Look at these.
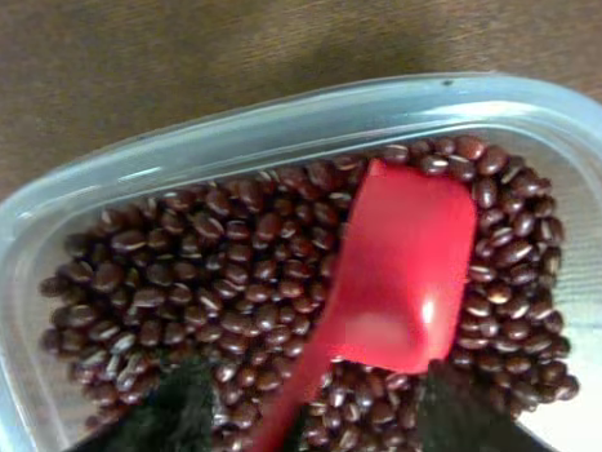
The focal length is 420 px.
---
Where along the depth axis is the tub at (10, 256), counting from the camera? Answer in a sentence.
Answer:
In this image, the depth of the tub at (10, 256) is roughly 9.9 centimetres.
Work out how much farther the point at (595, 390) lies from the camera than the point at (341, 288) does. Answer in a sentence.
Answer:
From the viewpoint, the point at (595, 390) is farther than the point at (341, 288) by approximately 5.7 centimetres.
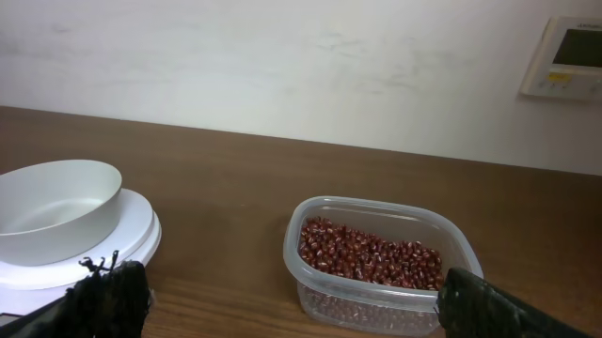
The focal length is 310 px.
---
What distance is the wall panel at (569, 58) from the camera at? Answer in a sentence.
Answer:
From the viewpoint of this photo, the wall panel at (569, 58) is 47.8 centimetres away.
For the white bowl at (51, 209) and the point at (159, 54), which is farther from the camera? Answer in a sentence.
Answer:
Comparing the point at (159, 54) and the white bowl at (51, 209), the more distant object is the point at (159, 54).
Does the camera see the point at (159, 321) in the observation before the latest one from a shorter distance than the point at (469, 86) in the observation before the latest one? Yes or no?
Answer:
no
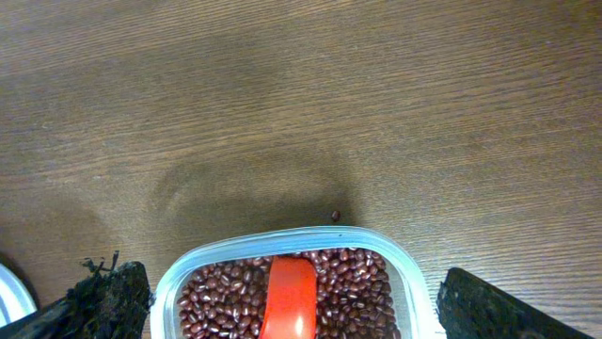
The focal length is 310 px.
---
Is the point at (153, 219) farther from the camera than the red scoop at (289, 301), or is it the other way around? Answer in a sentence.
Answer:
Between the point at (153, 219) and the red scoop at (289, 301), the greater distance from the camera belongs to the point at (153, 219).
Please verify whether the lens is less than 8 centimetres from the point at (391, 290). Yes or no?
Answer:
no
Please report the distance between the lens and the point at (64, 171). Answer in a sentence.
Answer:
The distance from the camera to the point at (64, 171) is 26.8 centimetres.
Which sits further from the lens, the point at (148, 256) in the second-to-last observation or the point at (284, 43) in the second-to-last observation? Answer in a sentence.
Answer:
Of the point at (284, 43) in the second-to-last observation and the point at (148, 256) in the second-to-last observation, the more distant from the viewpoint is the point at (284, 43) in the second-to-last observation.
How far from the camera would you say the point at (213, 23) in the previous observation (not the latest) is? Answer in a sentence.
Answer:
The estimated depth of the point at (213, 23) in the previous observation (not the latest) from the camera is 54.3 centimetres.
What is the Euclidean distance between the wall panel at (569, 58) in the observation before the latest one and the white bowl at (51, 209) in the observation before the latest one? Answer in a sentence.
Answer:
A string stretched from the wall panel at (569, 58) in the observation before the latest one to the white bowl at (51, 209) in the observation before the latest one would measure 73.8 centimetres.
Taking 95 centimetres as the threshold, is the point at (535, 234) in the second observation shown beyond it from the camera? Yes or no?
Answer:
no
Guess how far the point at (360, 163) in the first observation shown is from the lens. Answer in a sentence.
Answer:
The point at (360, 163) in the first observation shown lies at roughly 11.3 centimetres from the camera.
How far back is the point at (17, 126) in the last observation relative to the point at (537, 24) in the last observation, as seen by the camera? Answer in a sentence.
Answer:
The extra depth of the point at (17, 126) in the last observation over the point at (537, 24) in the last observation is 3.6 centimetres.
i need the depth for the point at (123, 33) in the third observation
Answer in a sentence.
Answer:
The distance between the lens and the point at (123, 33) in the third observation is 26.9 centimetres.
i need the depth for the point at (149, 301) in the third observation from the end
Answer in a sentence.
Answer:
The point at (149, 301) in the third observation from the end appears at a camera distance of 11.4 centimetres.
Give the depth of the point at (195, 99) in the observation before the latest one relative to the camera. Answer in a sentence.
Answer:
The point at (195, 99) in the observation before the latest one lies at roughly 61.8 centimetres from the camera.
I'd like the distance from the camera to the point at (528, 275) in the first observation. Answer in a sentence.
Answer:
The point at (528, 275) in the first observation has a depth from the camera of 11.2 centimetres.
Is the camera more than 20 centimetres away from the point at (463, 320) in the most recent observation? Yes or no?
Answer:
no
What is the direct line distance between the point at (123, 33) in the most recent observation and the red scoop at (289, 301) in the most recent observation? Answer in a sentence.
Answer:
The real-world distance between the point at (123, 33) in the most recent observation and the red scoop at (289, 301) in the most recent observation is approximately 26.5 centimetres.
